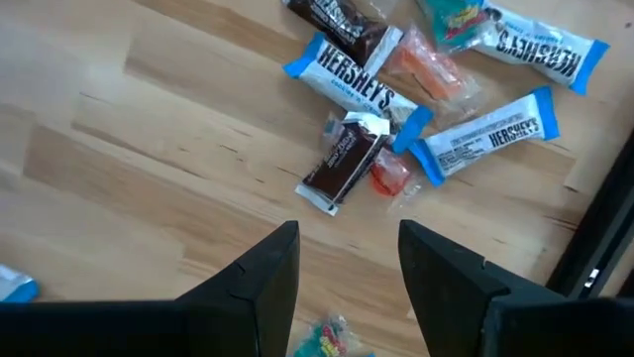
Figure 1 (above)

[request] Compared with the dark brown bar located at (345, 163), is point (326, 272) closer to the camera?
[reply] Nope.
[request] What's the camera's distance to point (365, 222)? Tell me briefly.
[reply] Estimated at 9.1 in.
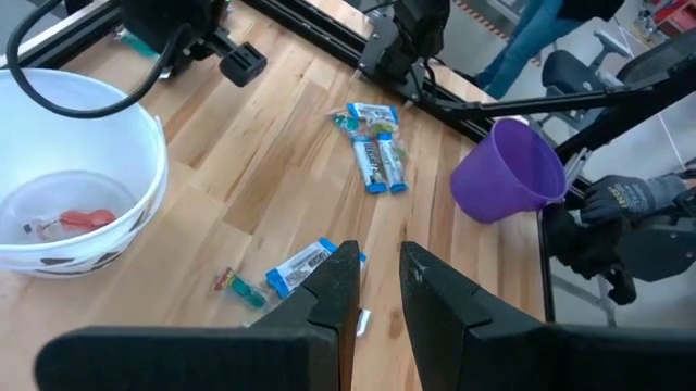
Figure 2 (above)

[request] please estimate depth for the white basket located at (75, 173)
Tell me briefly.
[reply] Close to 13.6 in.
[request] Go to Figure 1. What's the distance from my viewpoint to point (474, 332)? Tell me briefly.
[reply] Approximately 2.5 in.
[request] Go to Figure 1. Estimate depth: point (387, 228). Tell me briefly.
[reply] Its depth is about 9.1 in.
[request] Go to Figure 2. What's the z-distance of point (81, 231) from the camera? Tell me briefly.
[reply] That's 12.5 in.
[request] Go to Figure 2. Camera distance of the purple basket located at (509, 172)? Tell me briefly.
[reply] That's 19.1 in.
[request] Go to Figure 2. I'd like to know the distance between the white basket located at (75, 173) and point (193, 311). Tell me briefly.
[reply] Estimated: 7.1 in.
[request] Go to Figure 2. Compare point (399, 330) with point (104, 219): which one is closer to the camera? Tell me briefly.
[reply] Point (104, 219) is in front.
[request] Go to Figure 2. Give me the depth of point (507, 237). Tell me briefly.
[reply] Somewhere near 23.4 in.
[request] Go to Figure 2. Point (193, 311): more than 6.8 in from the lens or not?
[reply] Yep.
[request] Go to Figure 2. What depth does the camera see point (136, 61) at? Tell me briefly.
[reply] Depth: 17.4 in.
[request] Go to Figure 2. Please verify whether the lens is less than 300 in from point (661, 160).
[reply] Yep.
